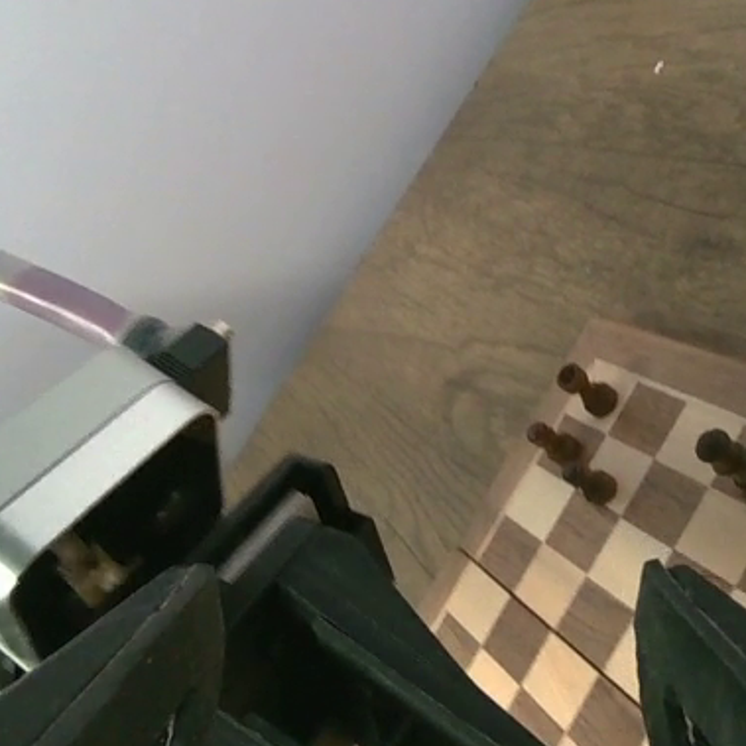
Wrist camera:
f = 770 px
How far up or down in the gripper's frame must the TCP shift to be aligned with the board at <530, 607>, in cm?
down: 19.3 centimetres
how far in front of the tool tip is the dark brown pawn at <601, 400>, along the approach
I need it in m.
approximately 0.253 metres
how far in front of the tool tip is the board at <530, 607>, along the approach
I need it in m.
approximately 0.196 metres
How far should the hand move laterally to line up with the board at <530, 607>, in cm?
right: 4.9 centimetres
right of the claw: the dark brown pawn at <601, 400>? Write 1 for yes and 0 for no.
1
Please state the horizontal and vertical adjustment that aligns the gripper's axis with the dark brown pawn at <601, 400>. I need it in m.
right: 0.085 metres and down: 0.116 metres
